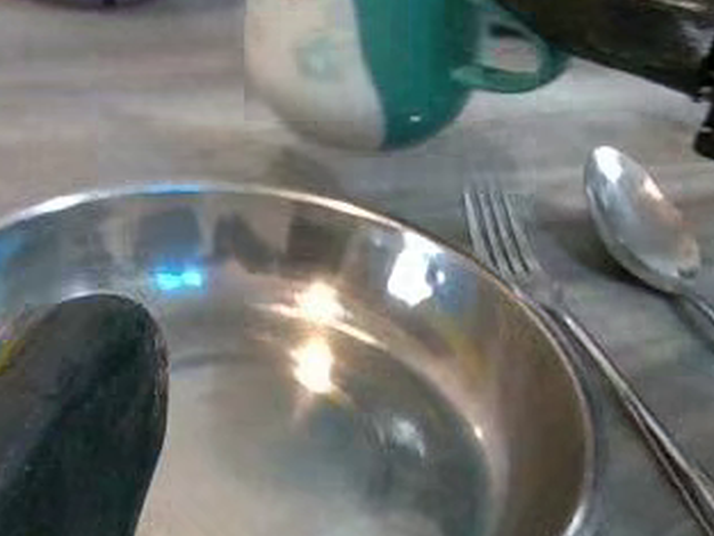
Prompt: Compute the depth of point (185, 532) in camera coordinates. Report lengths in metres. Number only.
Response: 0.200

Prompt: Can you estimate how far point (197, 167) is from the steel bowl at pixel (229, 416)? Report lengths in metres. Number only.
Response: 0.132

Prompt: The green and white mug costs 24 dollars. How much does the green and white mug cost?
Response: The mug costs 24 dollars.

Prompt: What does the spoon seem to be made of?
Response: Shiny metal

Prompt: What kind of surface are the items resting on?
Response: They are on a greyish, streaked tabletop.

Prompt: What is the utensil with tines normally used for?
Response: Picking up food to eat

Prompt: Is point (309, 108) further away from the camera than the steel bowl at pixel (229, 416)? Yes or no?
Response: yes

